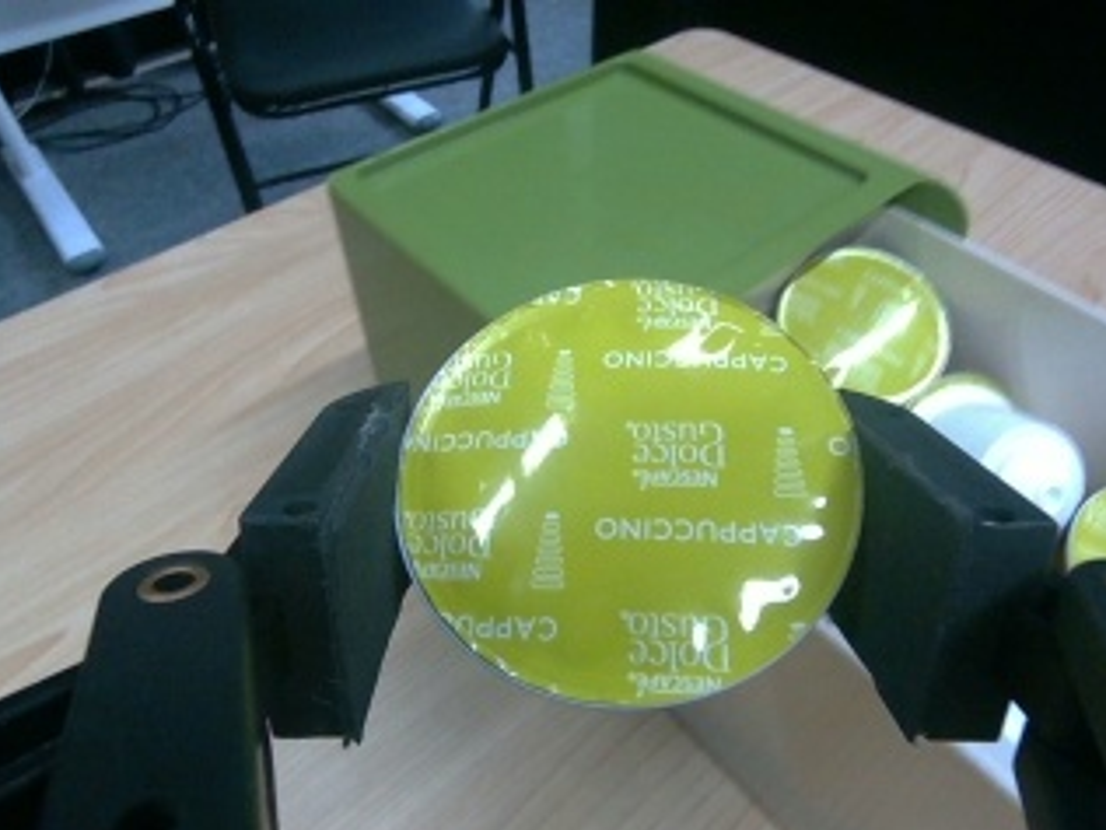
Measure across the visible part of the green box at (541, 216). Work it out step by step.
Actual span ≈ 16.2 cm
Opposite edges: (351, 266), (842, 137)
Apparent span = √((842 − 351)² + (266 − 137)²) = 508 px
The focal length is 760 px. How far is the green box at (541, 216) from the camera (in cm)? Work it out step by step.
Distance = focal length × actual span ÷ apparent span = 760 × 16.2 ÷ 508 = 24.2 cm
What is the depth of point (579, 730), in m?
0.249
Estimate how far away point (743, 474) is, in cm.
7.5
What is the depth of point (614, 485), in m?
0.076
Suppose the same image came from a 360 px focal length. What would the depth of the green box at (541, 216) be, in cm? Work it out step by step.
Distance = focal length × actual span ÷ apparent span = 360 × 16.2 ÷ 508 = 11.5 cm
